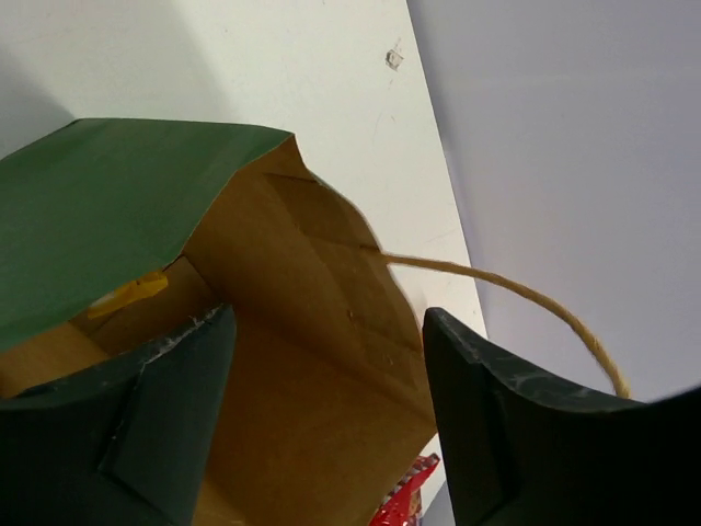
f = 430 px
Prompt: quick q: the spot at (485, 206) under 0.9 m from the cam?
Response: yep

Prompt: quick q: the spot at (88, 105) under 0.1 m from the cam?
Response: nope

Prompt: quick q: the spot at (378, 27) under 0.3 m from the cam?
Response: nope

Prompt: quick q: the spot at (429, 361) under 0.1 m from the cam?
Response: nope

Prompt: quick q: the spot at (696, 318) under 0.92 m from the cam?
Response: yep

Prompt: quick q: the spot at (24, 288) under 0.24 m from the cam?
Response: yep

